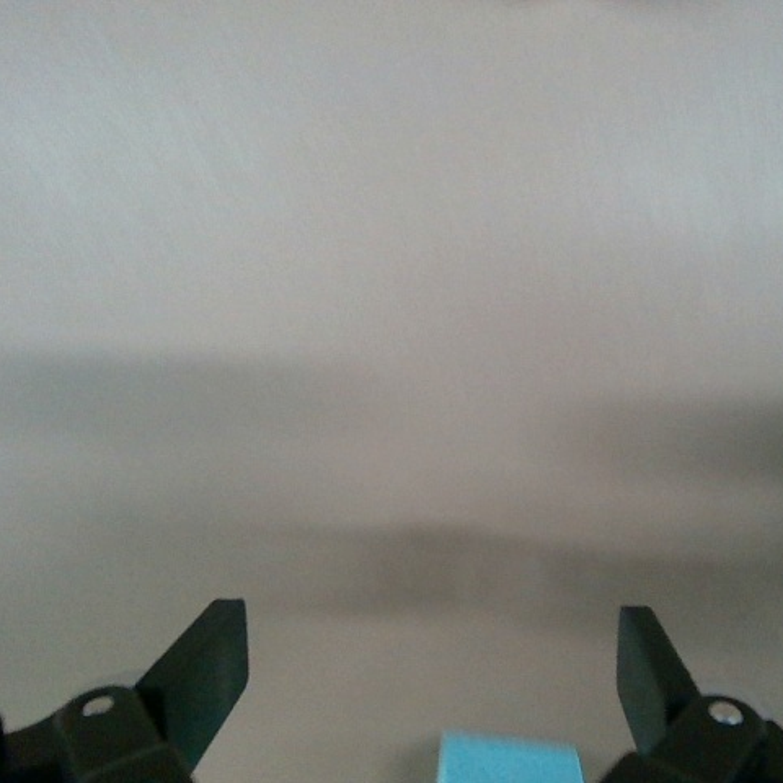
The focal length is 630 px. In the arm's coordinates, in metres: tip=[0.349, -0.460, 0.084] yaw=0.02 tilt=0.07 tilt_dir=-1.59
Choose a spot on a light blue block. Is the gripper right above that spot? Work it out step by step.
Light blue block: pixel (470, 757)
Going straight down, the gripper lands at: (448, 517)
Offset right in the picture ≈ 0.007 m
Offset up in the picture ≈ -0.106 m
Picture right, in the arm's axes = (cos(yaw), sin(yaw)) = (cos(0.02), sin(0.02)) = (1.000, 0.020)
Picture up, in the arm's axes = (-sin(yaw), cos(yaw)) = (-0.020, 1.000)
Move = offset right × picture right + offset up × picture up = 0.007 × (1.000, 0.020) + (-0.106) × (-0.020, 1.000) = (0.009, -0.106) m
Goal = tip + move = (0.349, -0.460) + (0.009, -0.106) = (0.358, -0.566) m
Distance to move = √(0.009² + (-0.106)²) = 0.106 m
Lined up (within 0.02 m)? 0.106 ≥ 0.02, so no
